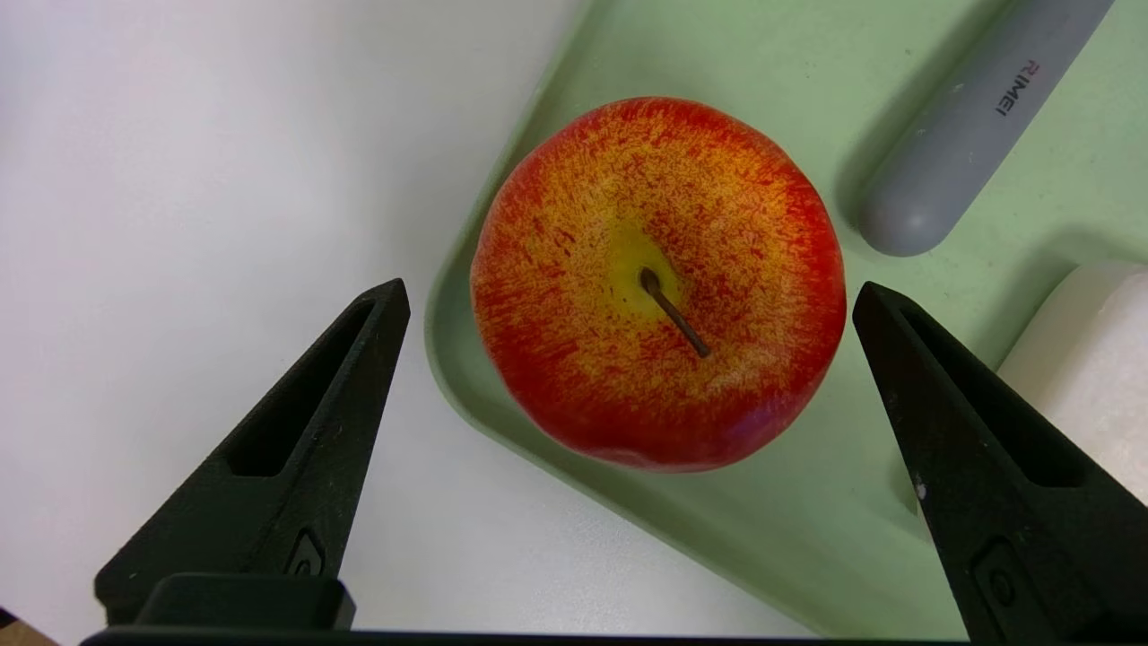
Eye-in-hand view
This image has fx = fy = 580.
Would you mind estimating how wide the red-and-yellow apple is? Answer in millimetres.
68 millimetres
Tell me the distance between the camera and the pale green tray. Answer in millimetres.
175 millimetres
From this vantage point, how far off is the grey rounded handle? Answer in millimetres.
139 millimetres
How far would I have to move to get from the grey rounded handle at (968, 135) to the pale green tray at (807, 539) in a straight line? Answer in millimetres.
119 millimetres
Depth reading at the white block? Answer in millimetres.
136 millimetres
